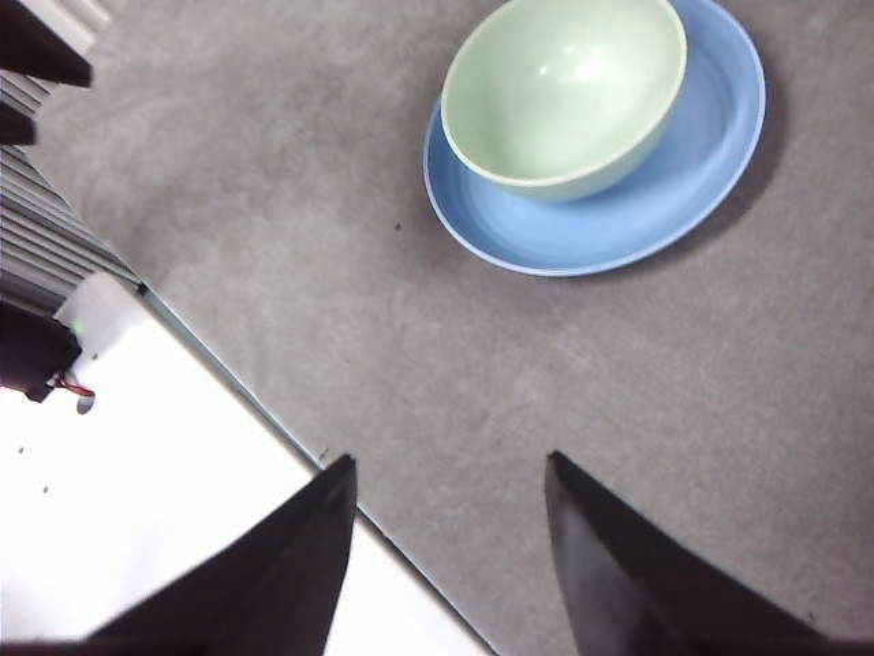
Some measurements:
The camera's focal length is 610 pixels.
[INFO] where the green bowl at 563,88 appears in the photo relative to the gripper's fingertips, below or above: Above.
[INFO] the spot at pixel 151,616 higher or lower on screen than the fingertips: Lower.
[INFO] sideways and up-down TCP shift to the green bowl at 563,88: 7.4 cm right, 7.1 cm up.
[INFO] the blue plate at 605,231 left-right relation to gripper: Right.
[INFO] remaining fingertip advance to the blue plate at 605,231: 25.2 cm.
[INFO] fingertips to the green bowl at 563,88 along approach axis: 32.4 cm.
